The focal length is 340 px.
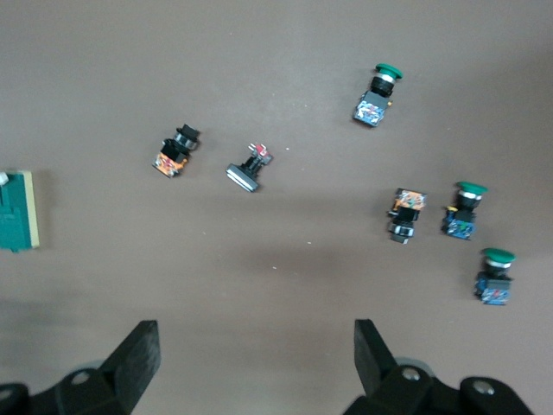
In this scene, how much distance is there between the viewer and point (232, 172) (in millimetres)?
471

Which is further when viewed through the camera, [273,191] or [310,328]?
[310,328]

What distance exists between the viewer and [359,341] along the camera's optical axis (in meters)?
0.143

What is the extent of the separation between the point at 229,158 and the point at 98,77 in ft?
0.745

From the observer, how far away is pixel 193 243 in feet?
1.719

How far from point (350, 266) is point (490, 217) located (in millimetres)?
215

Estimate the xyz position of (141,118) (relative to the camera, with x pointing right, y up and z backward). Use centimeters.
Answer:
(-20.4, 13.4, -49.4)

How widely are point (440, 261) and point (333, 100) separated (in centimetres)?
28.6

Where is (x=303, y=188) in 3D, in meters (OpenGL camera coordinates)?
(0.037, 0.031, -0.496)

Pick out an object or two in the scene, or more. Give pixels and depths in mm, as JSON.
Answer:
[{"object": "narrow dark-green rectangular load switch", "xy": [20, 222], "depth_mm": 506}]

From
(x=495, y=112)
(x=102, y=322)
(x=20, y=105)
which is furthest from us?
(x=102, y=322)

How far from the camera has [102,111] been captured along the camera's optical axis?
0.497 m

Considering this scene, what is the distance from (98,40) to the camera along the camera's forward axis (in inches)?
18.84

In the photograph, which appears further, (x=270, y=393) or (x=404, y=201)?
(x=270, y=393)

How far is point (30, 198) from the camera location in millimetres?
518

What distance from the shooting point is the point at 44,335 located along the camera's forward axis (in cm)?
57.4

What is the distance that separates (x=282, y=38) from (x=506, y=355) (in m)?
0.587

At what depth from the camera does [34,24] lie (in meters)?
0.481
